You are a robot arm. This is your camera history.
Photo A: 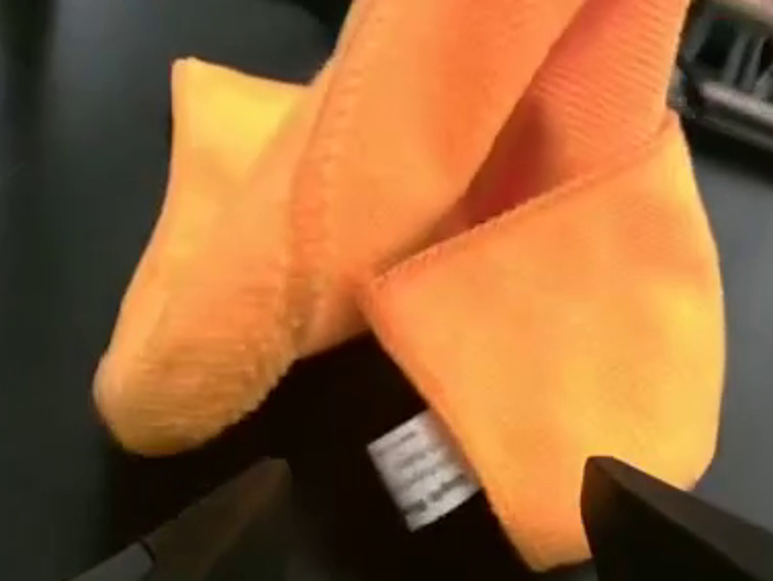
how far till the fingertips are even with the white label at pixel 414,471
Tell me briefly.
2.1 centimetres along the approach axis.
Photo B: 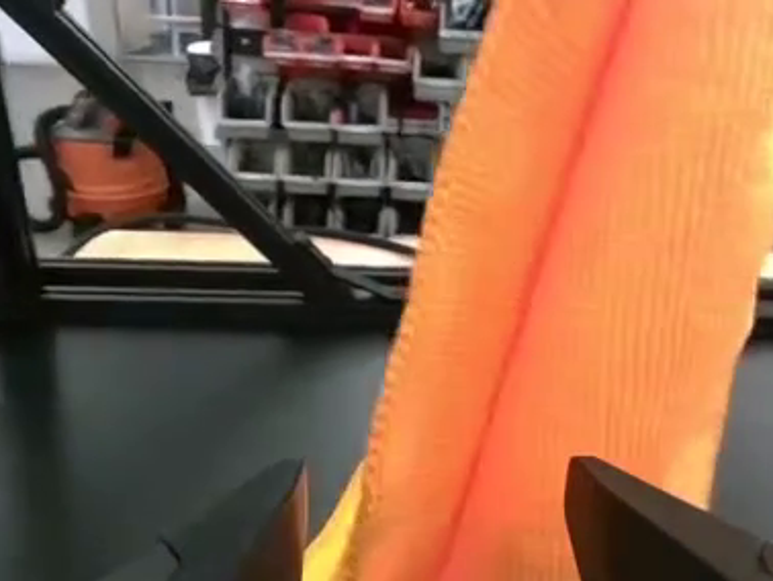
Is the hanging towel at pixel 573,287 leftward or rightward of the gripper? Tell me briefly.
right
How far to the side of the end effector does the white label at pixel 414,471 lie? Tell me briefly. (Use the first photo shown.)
Best guess: 0.2 centimetres left.
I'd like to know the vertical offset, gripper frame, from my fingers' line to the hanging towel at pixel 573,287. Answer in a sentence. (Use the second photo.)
It's 2.7 centimetres up.
